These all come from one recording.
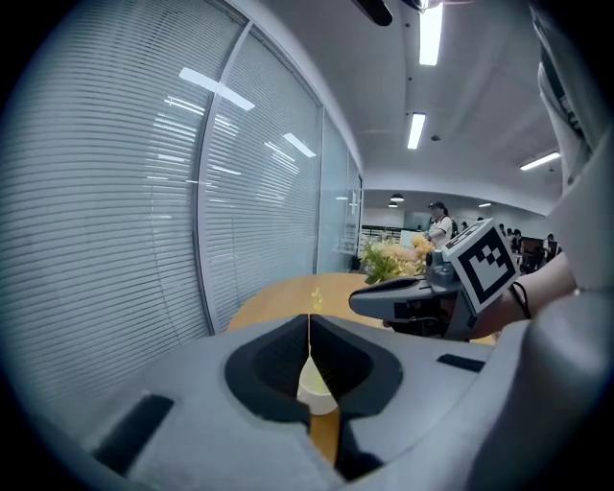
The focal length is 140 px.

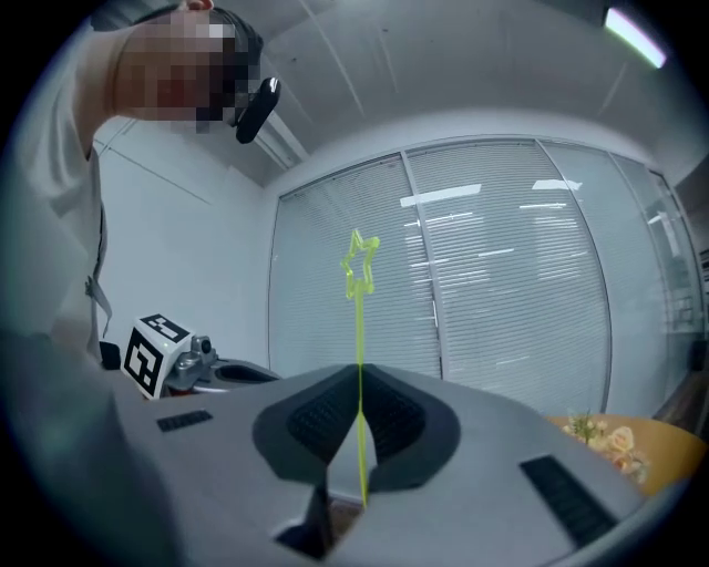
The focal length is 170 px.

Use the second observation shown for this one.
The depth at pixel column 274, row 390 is 0.2ft.
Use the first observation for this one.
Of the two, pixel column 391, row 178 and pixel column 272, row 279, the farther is pixel column 391, row 178.
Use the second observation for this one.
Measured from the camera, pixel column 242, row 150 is 3.9ft away.
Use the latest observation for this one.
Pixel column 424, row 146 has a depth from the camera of 2.9ft.
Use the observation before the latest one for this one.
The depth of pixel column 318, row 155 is 4.0ft.
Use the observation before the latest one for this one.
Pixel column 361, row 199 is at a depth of 11.8ft.
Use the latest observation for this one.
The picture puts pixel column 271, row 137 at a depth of 3.4ft.
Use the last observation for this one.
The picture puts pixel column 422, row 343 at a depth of 2.5ft.
